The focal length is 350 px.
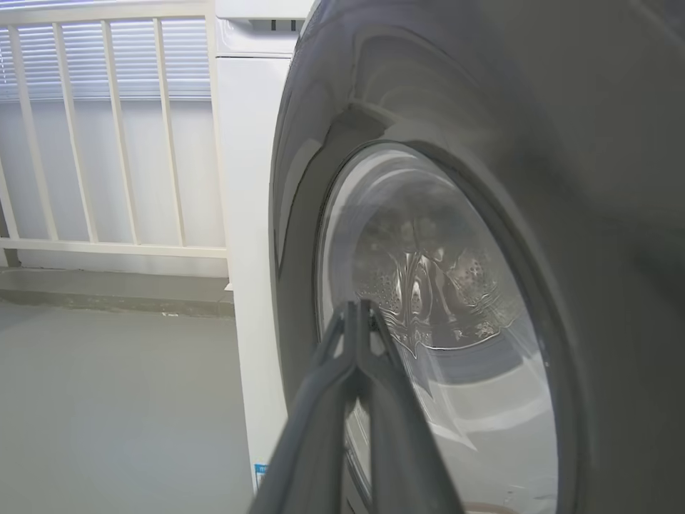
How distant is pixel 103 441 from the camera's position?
0.734 meters

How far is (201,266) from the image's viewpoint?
1345 mm

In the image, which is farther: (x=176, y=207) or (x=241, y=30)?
(x=176, y=207)

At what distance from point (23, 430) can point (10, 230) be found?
2.870ft

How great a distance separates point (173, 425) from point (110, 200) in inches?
33.01

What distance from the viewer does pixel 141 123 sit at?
1.143m

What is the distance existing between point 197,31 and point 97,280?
36.99 inches

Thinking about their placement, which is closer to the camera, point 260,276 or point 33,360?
point 260,276

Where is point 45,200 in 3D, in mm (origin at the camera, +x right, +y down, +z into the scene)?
(-1017, -194, 1243)

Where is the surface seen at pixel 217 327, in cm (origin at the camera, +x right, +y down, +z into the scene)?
(-39.8, 22.5, 116.7)

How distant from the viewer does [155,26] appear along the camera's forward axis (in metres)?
0.992

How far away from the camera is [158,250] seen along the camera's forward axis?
125.9 cm

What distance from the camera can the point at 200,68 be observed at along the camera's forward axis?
41.49 inches

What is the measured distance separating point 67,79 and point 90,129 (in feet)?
0.506

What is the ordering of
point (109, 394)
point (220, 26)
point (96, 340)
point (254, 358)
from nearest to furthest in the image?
1. point (220, 26)
2. point (254, 358)
3. point (109, 394)
4. point (96, 340)

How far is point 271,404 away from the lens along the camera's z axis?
1.621 ft

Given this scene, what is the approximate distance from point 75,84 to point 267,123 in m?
1.127

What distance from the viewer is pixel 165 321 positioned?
119.3 cm

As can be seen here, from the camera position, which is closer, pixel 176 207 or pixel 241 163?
pixel 241 163

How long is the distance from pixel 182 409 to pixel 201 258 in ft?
1.810

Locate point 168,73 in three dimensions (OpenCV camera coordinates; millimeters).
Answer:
(-524, -549, 1072)

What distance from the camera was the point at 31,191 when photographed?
1256 mm

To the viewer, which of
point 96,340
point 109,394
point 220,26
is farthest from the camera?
point 96,340
